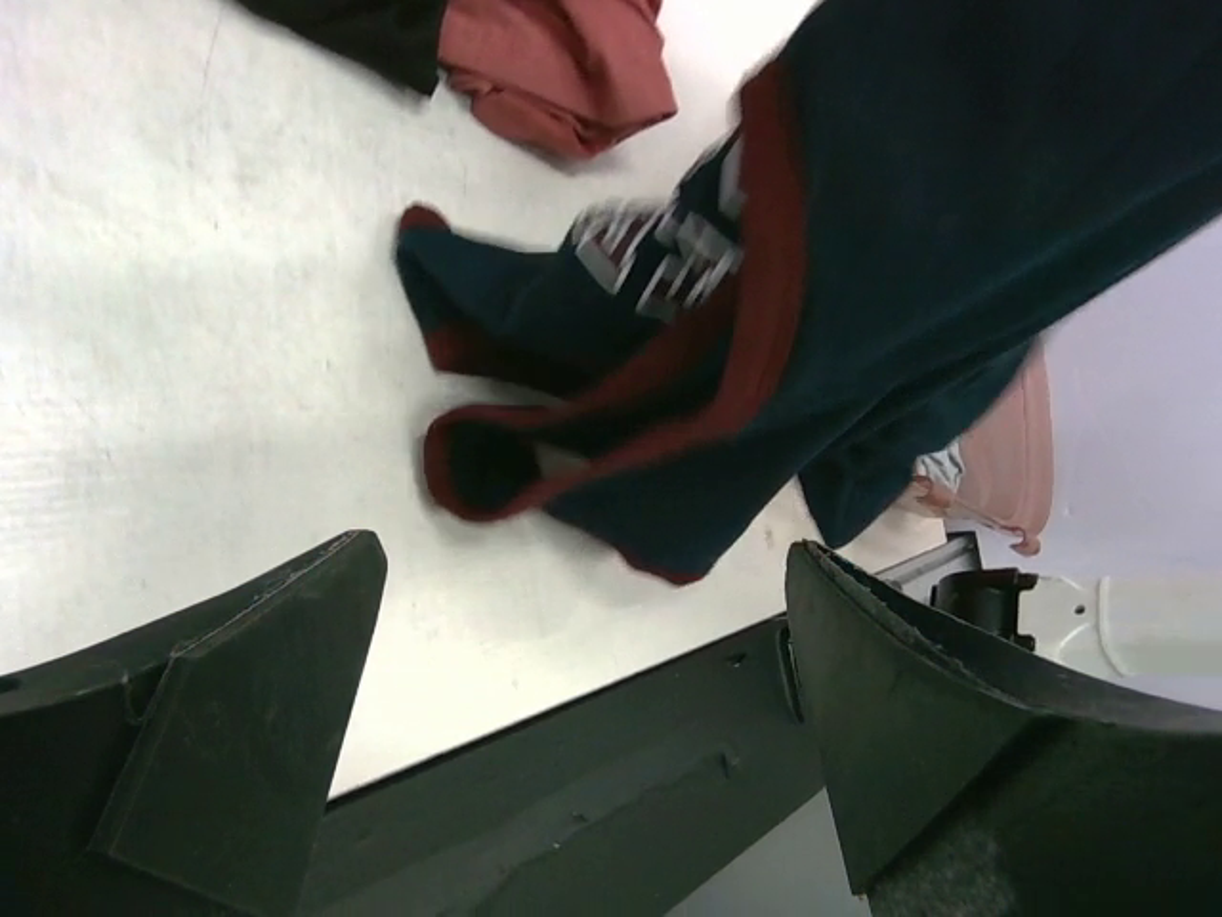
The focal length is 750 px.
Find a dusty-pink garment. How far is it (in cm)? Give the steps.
Pixel: (562, 77)
Edges: (449, 80), (669, 80)
Size in pixels = 669 - 449 = 220 px
Physical size ≈ 13.0 cm
Depth = focal length × physical size / size in pixels = 750 × 13.0 / 220 = 44.3 cm
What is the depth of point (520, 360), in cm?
37.2
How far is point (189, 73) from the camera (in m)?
0.311
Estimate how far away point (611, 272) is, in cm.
28.7
